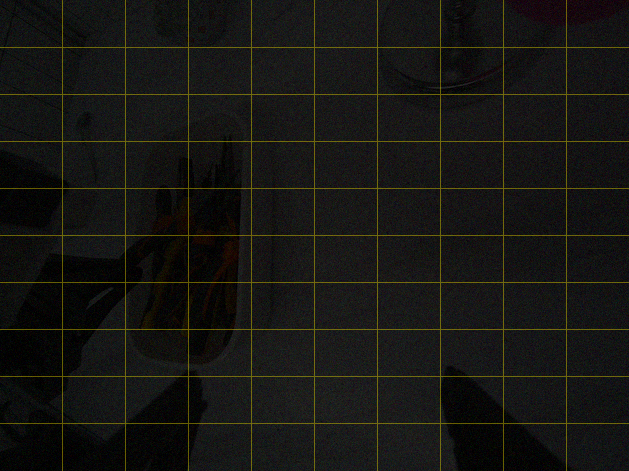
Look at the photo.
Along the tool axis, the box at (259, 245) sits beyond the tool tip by 17.1 cm.
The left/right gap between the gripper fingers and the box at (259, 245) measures 6.7 cm left.
